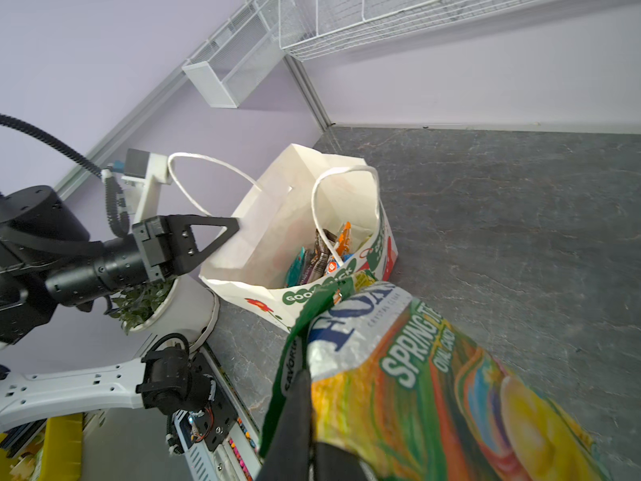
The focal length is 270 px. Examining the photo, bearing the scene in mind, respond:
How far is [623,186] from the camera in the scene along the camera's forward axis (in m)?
0.407

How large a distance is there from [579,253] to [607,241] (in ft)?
0.111

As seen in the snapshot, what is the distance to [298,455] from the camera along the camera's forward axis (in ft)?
0.201

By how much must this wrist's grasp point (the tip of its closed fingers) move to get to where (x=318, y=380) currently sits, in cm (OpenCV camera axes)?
(0.4, -1.1, -1.9)

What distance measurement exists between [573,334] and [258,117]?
2.658ft

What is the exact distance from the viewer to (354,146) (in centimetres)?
78.3

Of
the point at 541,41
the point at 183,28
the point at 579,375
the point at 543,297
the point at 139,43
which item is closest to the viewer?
the point at 579,375

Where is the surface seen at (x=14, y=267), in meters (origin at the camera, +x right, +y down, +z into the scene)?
(-0.304, 0.025, 0.257)

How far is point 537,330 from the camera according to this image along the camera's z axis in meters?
0.366

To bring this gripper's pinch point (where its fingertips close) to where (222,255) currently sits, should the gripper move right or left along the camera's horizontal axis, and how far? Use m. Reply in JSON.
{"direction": "left", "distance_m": 0.125}

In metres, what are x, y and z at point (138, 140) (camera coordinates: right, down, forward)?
(-0.429, -0.221, 0.612)

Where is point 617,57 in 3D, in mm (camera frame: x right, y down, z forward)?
(439, -255, 409)

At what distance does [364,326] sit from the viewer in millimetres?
93

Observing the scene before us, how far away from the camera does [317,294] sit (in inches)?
4.28

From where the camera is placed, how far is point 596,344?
33.5cm

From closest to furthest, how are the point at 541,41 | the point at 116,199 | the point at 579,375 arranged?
the point at 116,199
the point at 579,375
the point at 541,41

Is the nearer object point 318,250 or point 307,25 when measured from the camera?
point 318,250

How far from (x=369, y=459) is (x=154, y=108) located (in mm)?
743

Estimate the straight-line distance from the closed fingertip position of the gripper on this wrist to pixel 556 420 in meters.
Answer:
0.088

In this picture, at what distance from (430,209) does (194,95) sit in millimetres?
622

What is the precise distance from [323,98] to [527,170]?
612mm

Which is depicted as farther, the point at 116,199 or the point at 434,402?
the point at 116,199

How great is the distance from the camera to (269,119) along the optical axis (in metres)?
0.820

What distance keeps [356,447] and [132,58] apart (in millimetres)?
771

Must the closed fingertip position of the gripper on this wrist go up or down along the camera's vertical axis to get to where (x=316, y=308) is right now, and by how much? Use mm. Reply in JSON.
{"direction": "up", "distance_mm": 23}

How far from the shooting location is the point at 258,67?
59.1cm

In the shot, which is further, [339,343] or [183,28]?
[183,28]
